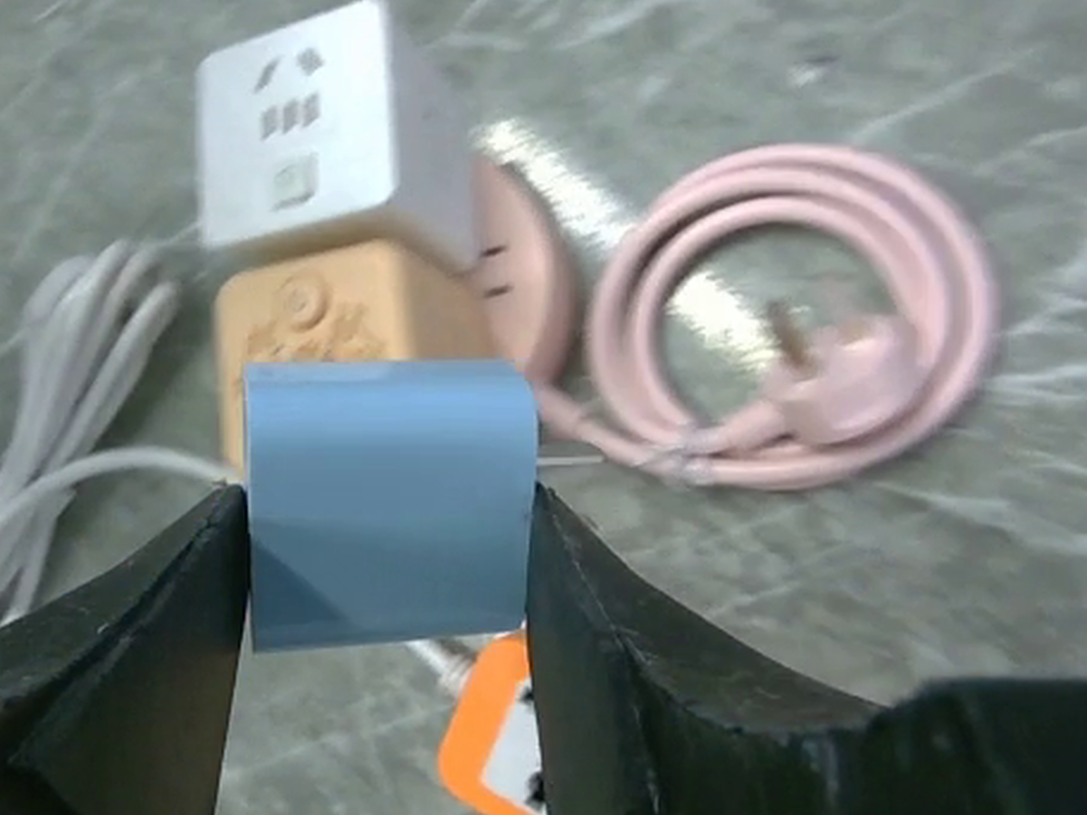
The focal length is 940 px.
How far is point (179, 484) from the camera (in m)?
0.35
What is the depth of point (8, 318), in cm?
40.4
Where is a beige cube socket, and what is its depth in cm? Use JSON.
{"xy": [356, 303], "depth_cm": 23.2}
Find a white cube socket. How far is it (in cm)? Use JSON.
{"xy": [334, 132], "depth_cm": 24.1}
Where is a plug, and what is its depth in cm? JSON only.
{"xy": [847, 377], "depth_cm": 23.4}
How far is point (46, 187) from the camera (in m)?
0.41
